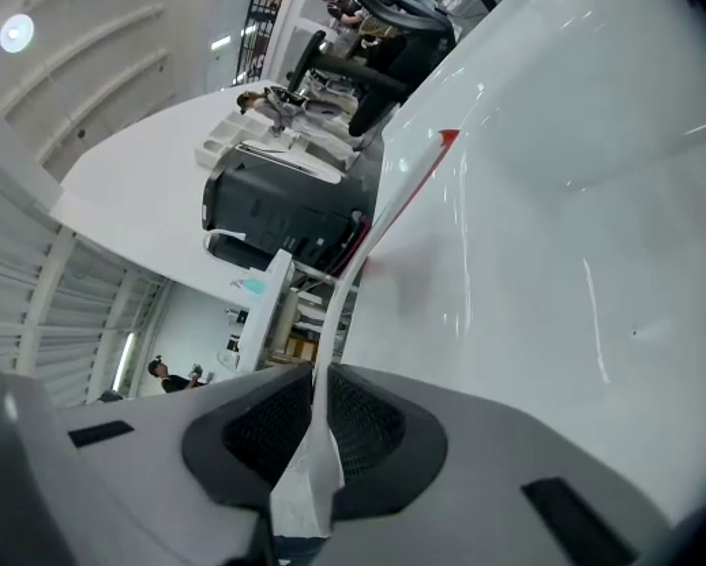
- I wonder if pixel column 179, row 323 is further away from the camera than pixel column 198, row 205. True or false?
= true
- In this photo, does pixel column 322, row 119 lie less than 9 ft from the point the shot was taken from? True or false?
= true
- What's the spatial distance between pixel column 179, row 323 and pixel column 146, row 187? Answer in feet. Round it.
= 9
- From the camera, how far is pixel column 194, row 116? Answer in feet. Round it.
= 6
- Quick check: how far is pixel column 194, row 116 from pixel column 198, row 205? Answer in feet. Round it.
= 5
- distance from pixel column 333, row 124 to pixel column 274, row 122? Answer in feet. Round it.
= 2
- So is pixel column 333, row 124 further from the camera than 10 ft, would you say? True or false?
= false
